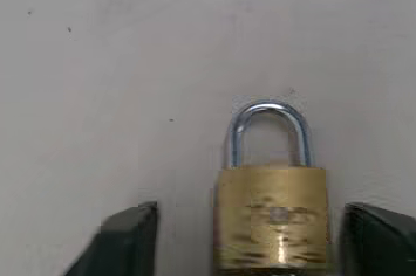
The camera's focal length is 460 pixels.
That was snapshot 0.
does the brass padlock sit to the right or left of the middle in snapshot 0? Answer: Right
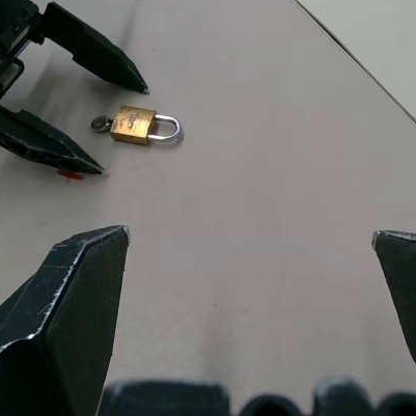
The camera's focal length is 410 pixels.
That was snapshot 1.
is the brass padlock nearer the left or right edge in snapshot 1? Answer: Left
